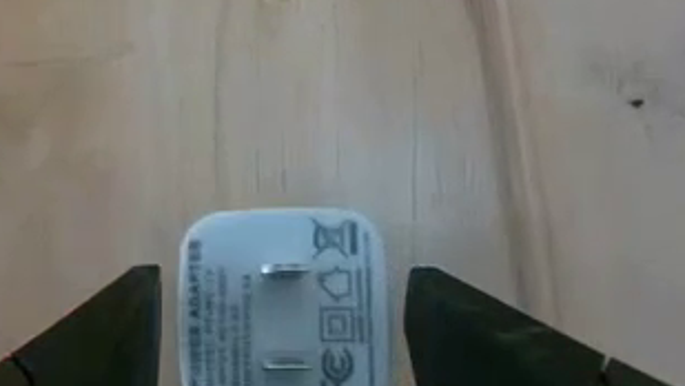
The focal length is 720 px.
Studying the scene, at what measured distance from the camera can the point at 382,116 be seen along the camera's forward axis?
0.158 metres

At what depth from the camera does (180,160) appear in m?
0.152

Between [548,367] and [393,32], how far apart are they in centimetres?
10.0

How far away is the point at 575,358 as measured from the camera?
0.080m

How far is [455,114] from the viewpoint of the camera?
0.528 ft

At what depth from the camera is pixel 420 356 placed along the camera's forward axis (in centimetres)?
10.4

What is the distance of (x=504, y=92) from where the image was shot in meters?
0.163

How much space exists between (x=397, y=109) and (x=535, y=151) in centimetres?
3.0

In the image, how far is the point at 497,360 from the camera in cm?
8.2

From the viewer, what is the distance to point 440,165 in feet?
0.521

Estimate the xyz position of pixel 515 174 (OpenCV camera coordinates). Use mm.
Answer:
(36, -4, 160)

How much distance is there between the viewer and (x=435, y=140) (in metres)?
0.159

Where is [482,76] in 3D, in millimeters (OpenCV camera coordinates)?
(29, -25, 163)

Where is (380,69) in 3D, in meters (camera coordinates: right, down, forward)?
(0.007, -0.027, 0.160)
